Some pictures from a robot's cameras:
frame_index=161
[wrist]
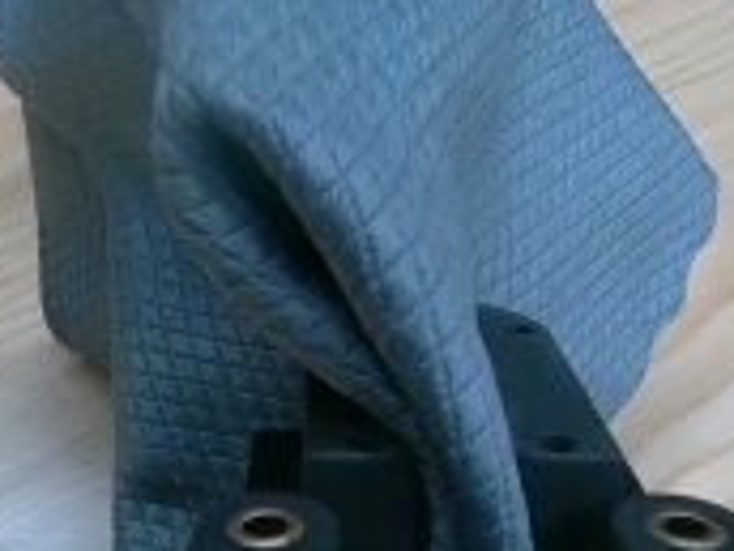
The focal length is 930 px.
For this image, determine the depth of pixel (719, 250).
Approx. 204 mm.
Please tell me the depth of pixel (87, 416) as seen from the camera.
Approx. 152 mm.
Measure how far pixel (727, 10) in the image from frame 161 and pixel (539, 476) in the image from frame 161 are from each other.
Approx. 219 mm.
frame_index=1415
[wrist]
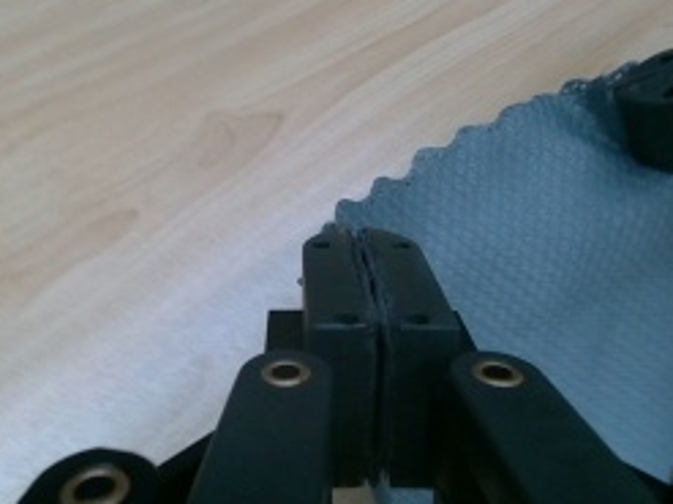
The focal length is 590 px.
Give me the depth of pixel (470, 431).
Approx. 65 mm.
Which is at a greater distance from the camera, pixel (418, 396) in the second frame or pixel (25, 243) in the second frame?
Pixel (25, 243) in the second frame.
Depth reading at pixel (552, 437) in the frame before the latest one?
Approx. 81 mm.
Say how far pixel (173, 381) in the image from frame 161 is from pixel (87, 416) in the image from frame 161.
Approx. 60 mm.
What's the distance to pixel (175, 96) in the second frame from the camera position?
Approx. 222 mm.
